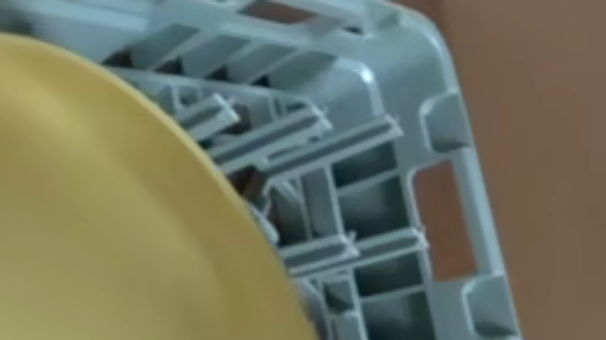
| closer to camera (the point at (431,95) vs the point at (479,128)) | point at (431,95) |
| lens-to-point at (366,158) distance (centimetres) | 40.6 |
| the point at (567,17) depth (from camera) (centimetres) | 57.1 |
| 3D distance between the point at (262,151) and the point at (350,109) (centimetres) | 6.8 |
| the point at (350,109) z distance from camera (centimetres) | 41.5 |
| 3D distance between the point at (366,158) and the point at (431,95) (centimetres) | 4.7 |
